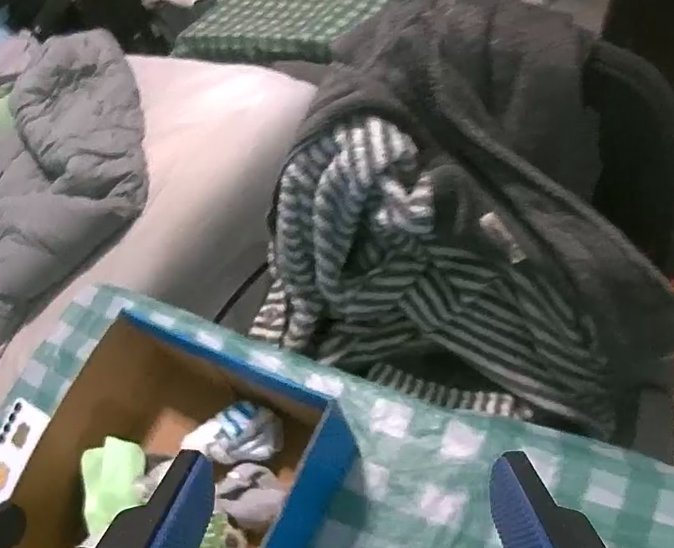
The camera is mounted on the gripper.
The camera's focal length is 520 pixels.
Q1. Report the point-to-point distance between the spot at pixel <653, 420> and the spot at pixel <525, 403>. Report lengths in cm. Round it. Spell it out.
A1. Nineteen centimetres

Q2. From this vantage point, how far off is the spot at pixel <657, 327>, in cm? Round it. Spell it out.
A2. Forty-five centimetres

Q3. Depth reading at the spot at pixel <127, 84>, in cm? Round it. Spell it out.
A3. One hundred thirty centimetres

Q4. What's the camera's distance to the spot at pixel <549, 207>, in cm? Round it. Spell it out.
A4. Forty-eight centimetres

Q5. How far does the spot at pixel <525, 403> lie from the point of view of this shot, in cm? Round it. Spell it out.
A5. Sixty-two centimetres

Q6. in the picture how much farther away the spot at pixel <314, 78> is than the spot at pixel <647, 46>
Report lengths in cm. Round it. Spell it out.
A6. Seventy-eight centimetres

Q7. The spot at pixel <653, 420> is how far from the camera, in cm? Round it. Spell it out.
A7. Forty-six centimetres

